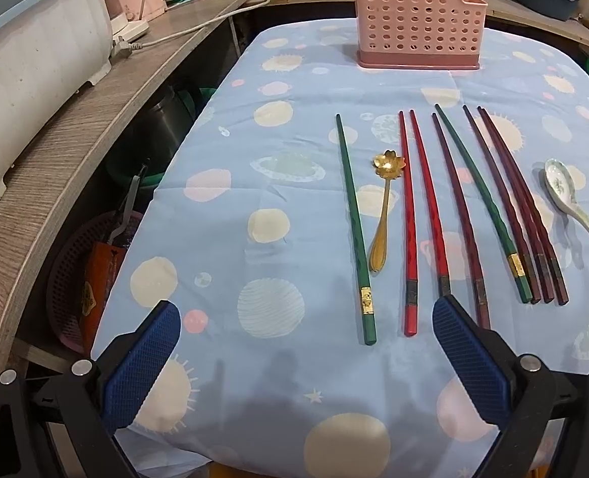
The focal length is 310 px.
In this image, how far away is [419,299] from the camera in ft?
0.658

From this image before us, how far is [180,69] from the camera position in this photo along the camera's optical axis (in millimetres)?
598

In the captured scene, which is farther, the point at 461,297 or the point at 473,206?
the point at 473,206

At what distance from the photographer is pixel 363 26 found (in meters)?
0.327

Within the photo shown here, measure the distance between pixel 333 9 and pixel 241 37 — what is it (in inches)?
10.27

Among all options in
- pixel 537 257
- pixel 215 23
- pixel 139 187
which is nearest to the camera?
pixel 537 257

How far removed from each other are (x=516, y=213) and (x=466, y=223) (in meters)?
0.052

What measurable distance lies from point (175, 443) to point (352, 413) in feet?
0.397

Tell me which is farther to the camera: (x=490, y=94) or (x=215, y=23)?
(x=215, y=23)

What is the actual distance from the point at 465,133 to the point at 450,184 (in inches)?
3.13

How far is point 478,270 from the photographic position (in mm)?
200

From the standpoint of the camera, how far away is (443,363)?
0.174 meters

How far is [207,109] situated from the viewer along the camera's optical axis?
1.203ft

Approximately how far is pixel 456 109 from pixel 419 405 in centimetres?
30.7

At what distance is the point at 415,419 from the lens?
15.9 cm

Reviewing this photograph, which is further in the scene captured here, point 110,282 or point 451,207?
point 110,282

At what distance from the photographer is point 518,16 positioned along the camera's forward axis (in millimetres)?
429

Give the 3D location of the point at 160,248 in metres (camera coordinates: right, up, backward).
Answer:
(-0.119, -0.010, -0.258)

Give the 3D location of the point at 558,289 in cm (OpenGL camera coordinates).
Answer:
(20.4, -4.6, -17.5)

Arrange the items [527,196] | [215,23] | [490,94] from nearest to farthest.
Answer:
[527,196]
[490,94]
[215,23]

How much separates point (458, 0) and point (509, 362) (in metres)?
0.413

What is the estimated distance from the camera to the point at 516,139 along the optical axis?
0.262 meters

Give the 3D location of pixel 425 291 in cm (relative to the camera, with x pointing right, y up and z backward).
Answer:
(9.1, -3.8, -20.3)
